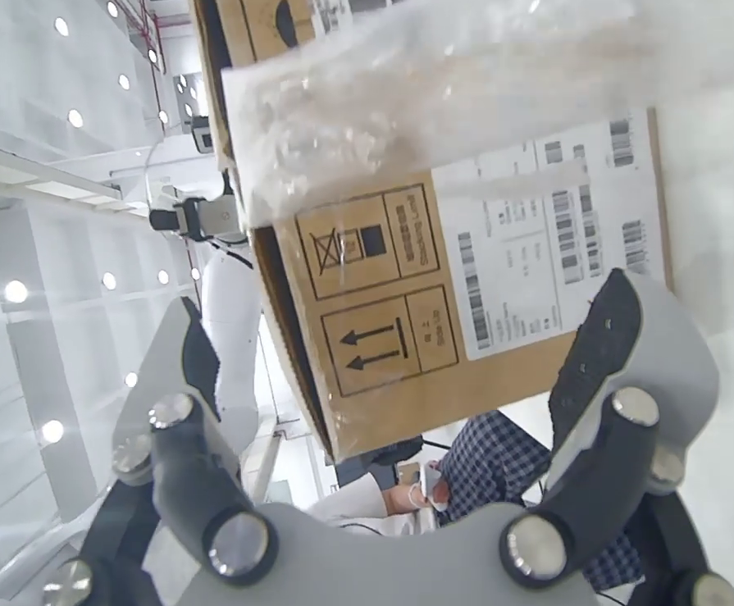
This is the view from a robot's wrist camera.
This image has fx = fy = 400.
Prompt: How far into the scene is pixel (685, 334), counting from the camera, in millimetres? No need to be exact.
Response: 73 millimeters

Prompt: How far into the scene is pixel (703, 412), counting from the camera, in millimetres? No need to be exact.
Response: 69 millimeters

Prompt: Find the distance between pixel (14, 531) and the camera. Measure in millimetres. No need to be exact.
Response: 4093 millimeters

Prompt: Find the distance between pixel (232, 40) and the camera. Measure in millimetres. No need to be exact.
Response: 123 millimeters

Prompt: Can you tell how far pixel (507, 455) is from the camera, in millimetres? No need to be exact.
Response: 791 millimeters

Prompt: What's the range from the camera to pixel (385, 252), in millimetres? No need to be exact.
Response: 141 millimeters

